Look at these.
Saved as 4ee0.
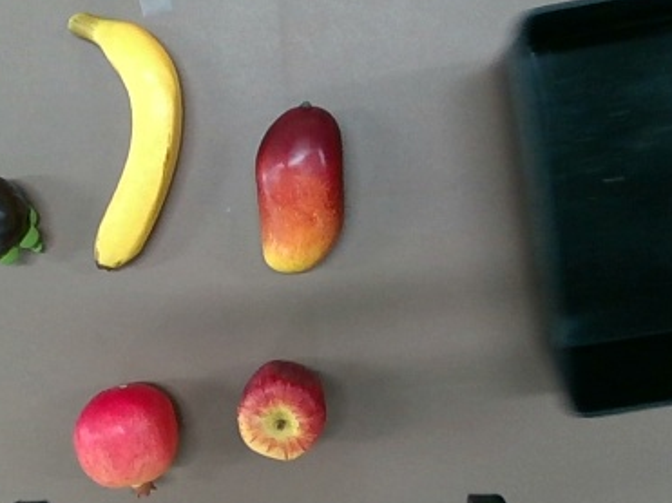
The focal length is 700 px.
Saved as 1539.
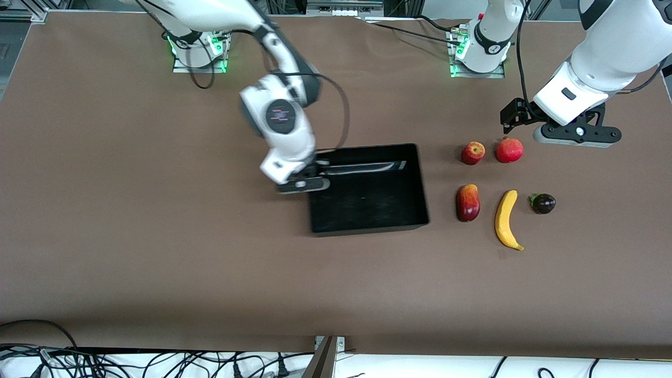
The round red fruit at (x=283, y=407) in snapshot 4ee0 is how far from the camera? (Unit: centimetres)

51.1 cm

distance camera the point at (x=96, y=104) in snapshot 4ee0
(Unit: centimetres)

53.1 cm

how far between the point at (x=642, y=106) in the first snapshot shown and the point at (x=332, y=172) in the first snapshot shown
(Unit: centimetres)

24.1 cm

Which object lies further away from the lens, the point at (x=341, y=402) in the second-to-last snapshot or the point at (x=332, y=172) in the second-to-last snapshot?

The point at (x=341, y=402) in the second-to-last snapshot

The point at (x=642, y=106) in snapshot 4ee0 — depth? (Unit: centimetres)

53.0 cm

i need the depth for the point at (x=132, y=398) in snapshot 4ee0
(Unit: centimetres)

52.6 cm

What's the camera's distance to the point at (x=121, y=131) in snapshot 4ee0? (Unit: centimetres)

53.5 cm

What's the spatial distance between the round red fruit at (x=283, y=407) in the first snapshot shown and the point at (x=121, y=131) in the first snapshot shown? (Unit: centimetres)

24.4 cm

